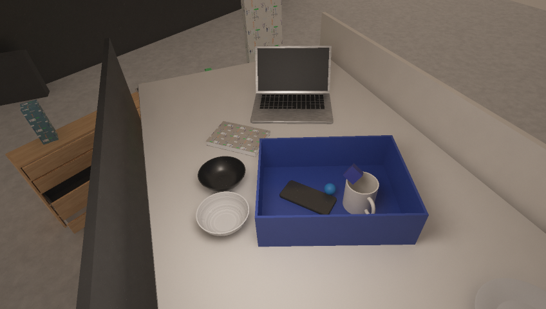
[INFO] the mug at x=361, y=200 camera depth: 82.3 centimetres
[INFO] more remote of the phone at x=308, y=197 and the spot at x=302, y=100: The spot at x=302, y=100
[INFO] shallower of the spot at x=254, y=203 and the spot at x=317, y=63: The spot at x=254, y=203
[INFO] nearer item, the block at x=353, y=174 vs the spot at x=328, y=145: The block at x=353, y=174
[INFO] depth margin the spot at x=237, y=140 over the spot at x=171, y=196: 16.1 centimetres
